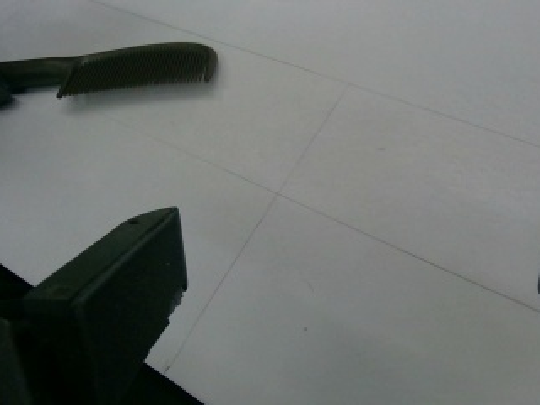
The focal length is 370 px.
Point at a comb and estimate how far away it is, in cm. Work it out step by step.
Position in the image: (174, 63)
Endpoints: (4, 82), (217, 58)
Size in pixels = √((217 − 4)² + (82 − 58)²) = 214 px
Actual size ≈ 15.7 cm
Depth = focal length × actual size / size in pixels = 370 × 15.7 / 214 = 27.1 cm
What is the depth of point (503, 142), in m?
0.217
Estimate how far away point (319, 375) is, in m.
0.171
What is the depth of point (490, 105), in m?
0.230
